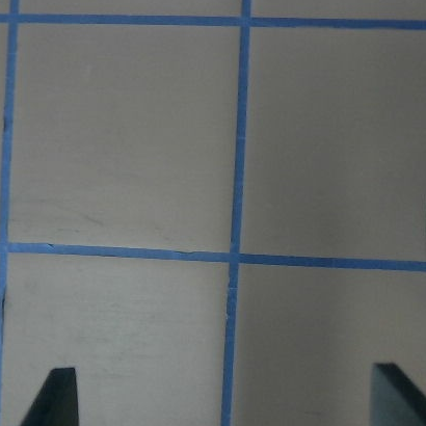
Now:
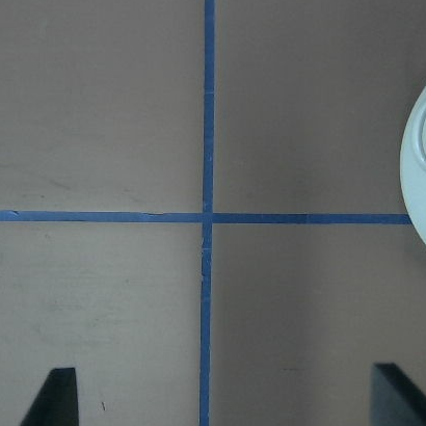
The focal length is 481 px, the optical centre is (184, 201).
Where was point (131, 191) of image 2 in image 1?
[162, 229]
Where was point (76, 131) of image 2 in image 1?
[112, 170]
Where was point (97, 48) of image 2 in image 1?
[136, 93]
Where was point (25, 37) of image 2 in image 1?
[70, 82]
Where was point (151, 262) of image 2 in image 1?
[178, 299]
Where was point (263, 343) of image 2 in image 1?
[286, 386]
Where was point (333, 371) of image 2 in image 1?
[357, 419]
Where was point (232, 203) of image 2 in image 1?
[259, 244]
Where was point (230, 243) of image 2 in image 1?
[256, 284]
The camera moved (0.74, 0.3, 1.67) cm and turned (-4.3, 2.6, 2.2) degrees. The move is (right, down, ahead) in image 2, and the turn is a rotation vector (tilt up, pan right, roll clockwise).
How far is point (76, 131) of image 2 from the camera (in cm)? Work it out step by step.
Match in image 1: (112, 170)
Lens distortion: small
Corrected for the turn = (112, 170) rotated by (4.3, -2.6, -2.2) degrees = (87, 136)
Disparity in x = 87 - 76 = 11 px
Pixels from centre = 87 - 184 = -97 px
Depth = (focal length * move right - pixels from centre * move ahead) / disparity = (481 * 0.74 - (-97) * 1.67) / 11 = (355.94 - (-161.99)) / 11 = 517.93 / 11 = 47.1 cm
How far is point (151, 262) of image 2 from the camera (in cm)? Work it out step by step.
Match in image 1: (178, 299)
Lens distortion: small
Corrected for the turn = (178, 299) rotated by (4.3, -2.6, -2.2) degrees = (159, 263)
Disparity in x = 159 - 151 = 8 px, too small to triangulate
Estimated depth ~ 47.9 cm
